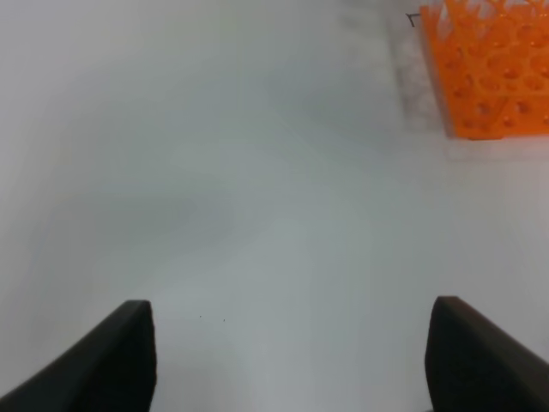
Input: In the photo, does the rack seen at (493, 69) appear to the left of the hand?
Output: no
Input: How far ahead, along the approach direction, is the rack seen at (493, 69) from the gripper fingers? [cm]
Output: 34.1 centimetres.
